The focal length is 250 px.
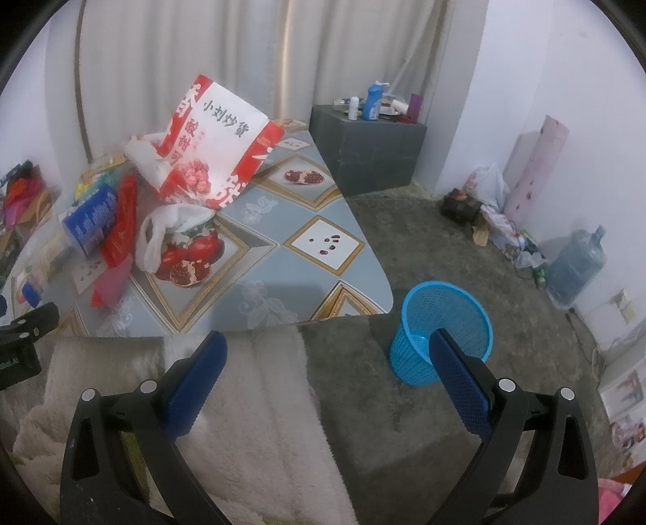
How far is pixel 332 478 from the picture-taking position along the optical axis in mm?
179

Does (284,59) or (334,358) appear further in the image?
(284,59)

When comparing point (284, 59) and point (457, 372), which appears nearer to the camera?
point (457, 372)

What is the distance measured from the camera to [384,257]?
0.94 m

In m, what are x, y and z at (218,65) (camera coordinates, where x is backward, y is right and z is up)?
(-0.844, -0.536, 0.989)

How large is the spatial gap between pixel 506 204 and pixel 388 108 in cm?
89.1

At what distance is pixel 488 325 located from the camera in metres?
0.51

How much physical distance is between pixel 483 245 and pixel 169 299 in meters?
1.31

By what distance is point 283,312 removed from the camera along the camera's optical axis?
0.23 metres

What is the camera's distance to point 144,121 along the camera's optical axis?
2.908 ft

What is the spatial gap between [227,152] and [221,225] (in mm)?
96

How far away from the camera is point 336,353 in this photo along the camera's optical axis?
66.6 cm

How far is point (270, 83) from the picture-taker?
94.4 cm

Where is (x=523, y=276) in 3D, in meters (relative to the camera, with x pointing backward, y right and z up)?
(-0.980, 1.001, -0.054)

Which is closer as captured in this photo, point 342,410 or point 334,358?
point 342,410

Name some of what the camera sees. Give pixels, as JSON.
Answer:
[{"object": "fluffy white fabric", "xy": [259, 404]}]

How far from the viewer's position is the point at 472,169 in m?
1.23

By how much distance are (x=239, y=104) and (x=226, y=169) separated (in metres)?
0.09
